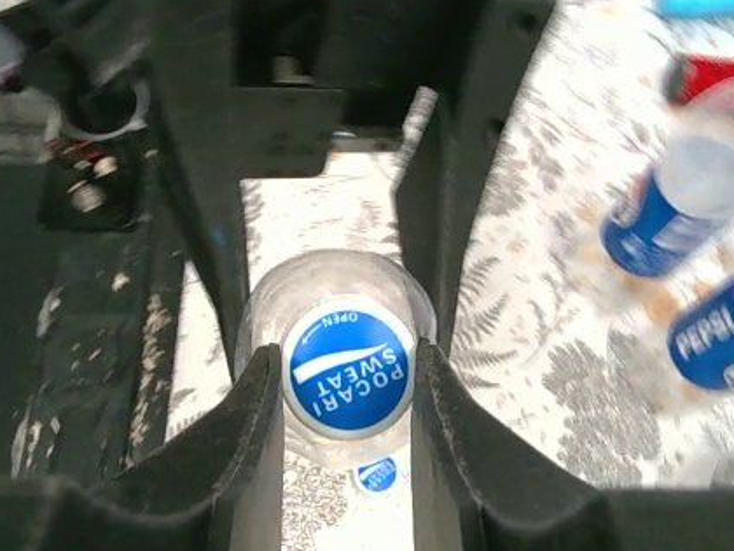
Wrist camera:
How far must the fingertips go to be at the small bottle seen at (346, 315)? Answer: ~0.5 inches
